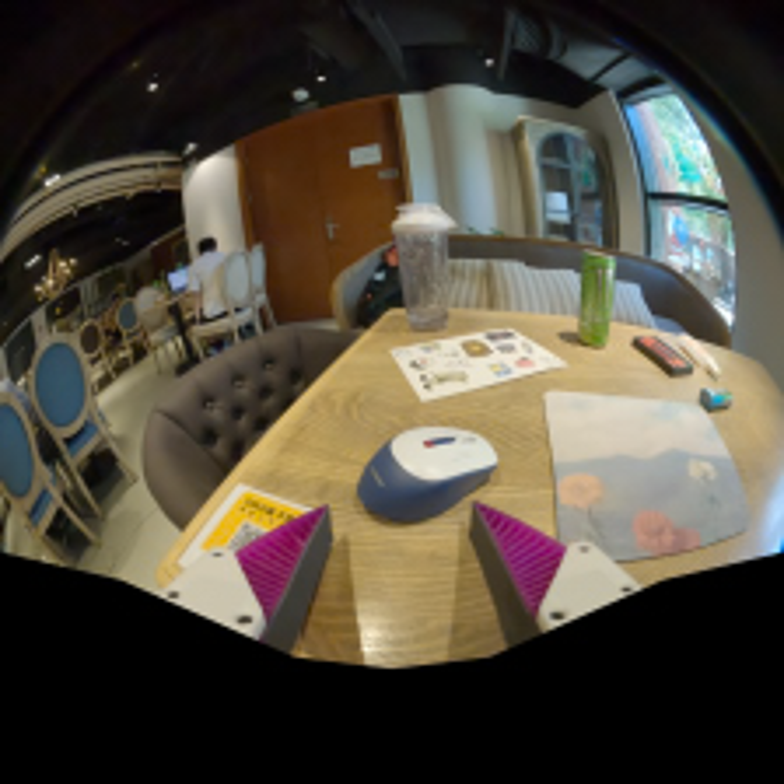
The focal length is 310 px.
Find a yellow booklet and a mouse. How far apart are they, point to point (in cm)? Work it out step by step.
Yellow booklet: at (246, 512), depth ≈ 22.2 cm
Mouse: at (418, 474), depth ≈ 20.5 cm
Offset across the image ≈ 14.8 cm
Depth offset = 22.2 - 20.5 = 1.7 cm
Total distance = sqrt(offset across the image^2 + depth offset^2) = sqrt(14.8^2 + 1.7^2) = 14.9 cm
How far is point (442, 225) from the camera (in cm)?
42.6
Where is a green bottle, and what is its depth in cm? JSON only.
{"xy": [596, 288], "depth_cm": 37.0}
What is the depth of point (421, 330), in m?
0.522
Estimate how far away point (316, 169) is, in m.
2.494
